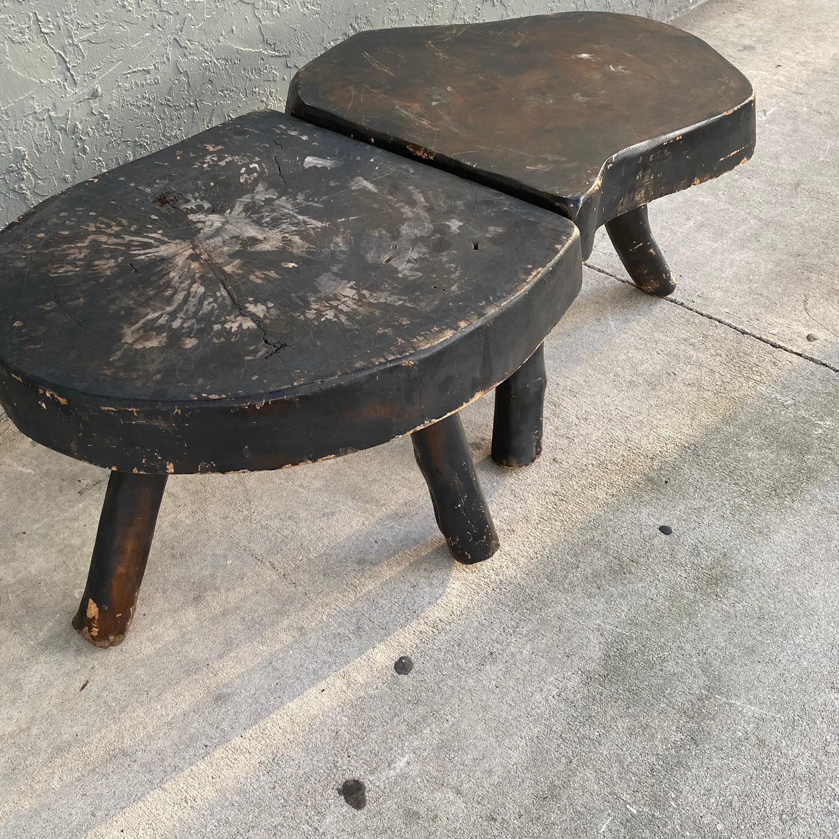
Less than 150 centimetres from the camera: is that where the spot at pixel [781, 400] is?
No

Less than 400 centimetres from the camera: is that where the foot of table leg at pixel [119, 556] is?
Yes

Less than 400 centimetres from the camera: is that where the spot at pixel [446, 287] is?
Yes

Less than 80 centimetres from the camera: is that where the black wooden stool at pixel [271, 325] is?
No

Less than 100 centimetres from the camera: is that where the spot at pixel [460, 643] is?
No

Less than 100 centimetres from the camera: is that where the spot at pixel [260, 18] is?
No

